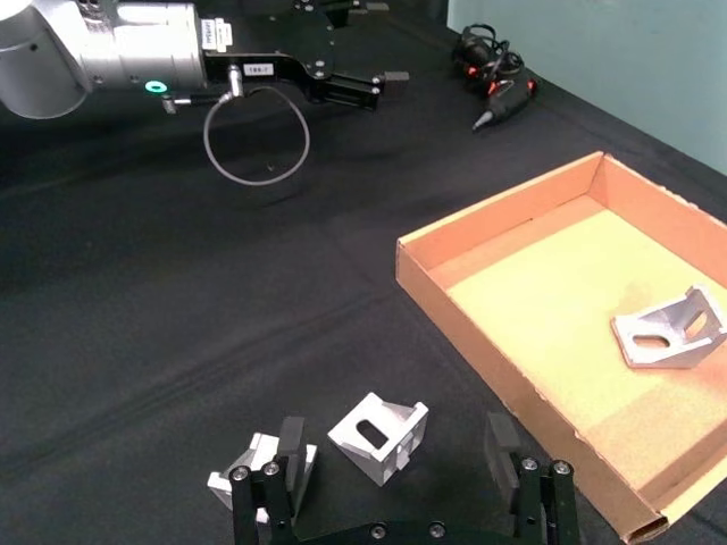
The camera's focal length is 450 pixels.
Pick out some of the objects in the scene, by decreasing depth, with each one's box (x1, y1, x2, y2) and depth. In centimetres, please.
1. brown cardboard box: [396, 152, 727, 543], 32.0 cm
2. silver metal bracket: [612, 285, 727, 369], 27.7 cm
3. silver metal bracket: [208, 433, 318, 530], 23.4 cm
4. silver metal bracket: [328, 393, 428, 486], 20.9 cm

